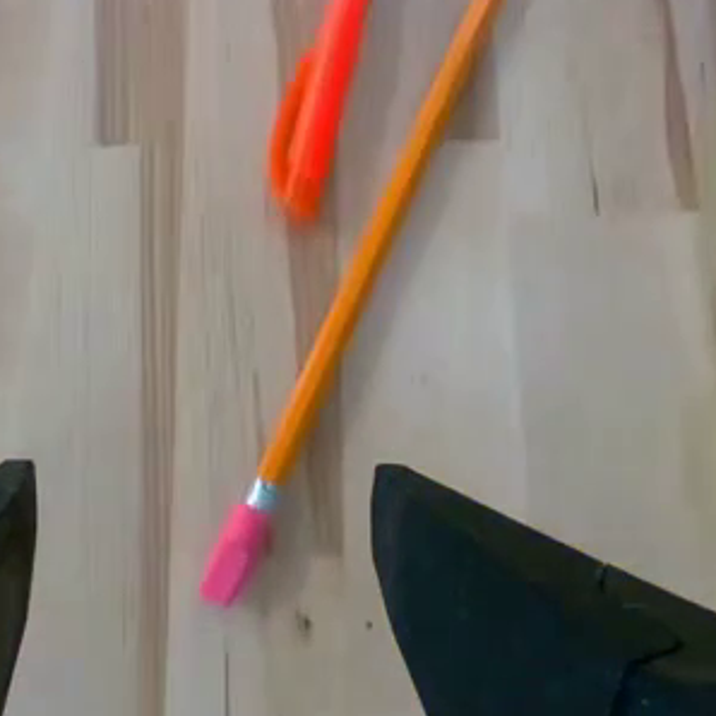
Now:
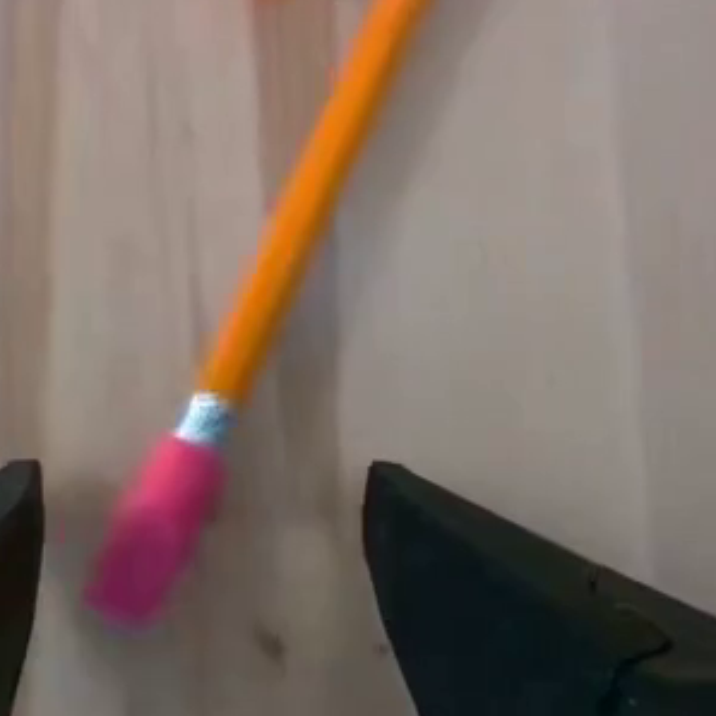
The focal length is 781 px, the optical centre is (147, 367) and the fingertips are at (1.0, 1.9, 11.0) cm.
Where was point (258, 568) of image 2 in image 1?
[297, 581]
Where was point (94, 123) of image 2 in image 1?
[199, 326]
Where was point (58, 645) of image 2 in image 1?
[184, 623]
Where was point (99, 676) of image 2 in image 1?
[207, 639]
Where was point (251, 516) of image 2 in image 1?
[292, 552]
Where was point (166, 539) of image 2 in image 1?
[242, 566]
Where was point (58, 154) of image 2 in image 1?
[179, 346]
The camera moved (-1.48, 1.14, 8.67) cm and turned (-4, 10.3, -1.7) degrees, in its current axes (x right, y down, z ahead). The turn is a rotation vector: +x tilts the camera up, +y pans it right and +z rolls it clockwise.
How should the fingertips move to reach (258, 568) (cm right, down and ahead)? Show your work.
Match in image 1: (297, 581)
Lens distortion: small
Without the rotation = (297, 581) rotated by (4, -10.3, 1.7) degrees = (148, 522)
Shift in x = 148 - 258 = -110 px
Pixels from centre = 148 - 147 = 1 px
Depth = (focal length * move right - pixels from centre * move ahead) / shift = (781 * (-1.48) - 1 * 8.67) / (-110) = (-1155.88 - 8.67) / (-110) = -1164.55 / (-110) = 10.6 cm
Right of the camera = (x - centre x) * depth / focal length = (258 - 147) * 10.6 / 781 = 1.5 cm
Down from the camera = (y - centre y) * depth / focal length = (568 - 367) * 10.6 / 781 = 2.7 cm
Offset = (right, down, depth) - fingertips = (1.5, 2.7, 10.6) - (1.0, 1.9, 11.0) = (0.5, 0.8, -0.4) cm
Between the fingers? yes
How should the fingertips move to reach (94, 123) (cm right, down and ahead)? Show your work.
Match in image 1: (199, 326)
Lens distortion: small
Without the rotation = (199, 326) rotated by (4, -10.3, 1.7) degrees = (60, 270)
Shift in y = 270 - 123 = 147 px
Pixels from centre = 270 - 367 = -97 px
Depth = (focal length * move down - pixels from centre * move ahead) / shift = (781 * 1.14 - (-97) * 8.67) / 147 = (890.34 - (-840.99)) / 147 = 1731.33 / 147 = 11.8 cm
Right of the camera = (x - centre x) * depth / focal length = (94 - 147) * 11.8 / 781 = -0.8 cm
Down from the camera = (y - centre y) * depth / focal length = (123 - 367) * 11.8 / 781 = -3.7 cm
Offset = (right, down, depth) - fingertips = (-0.8, -3.7, 11.8) - (1.0, 1.9, 11.0) = (-1.8, -5.6, 0.8) cm
Between the fingers? no
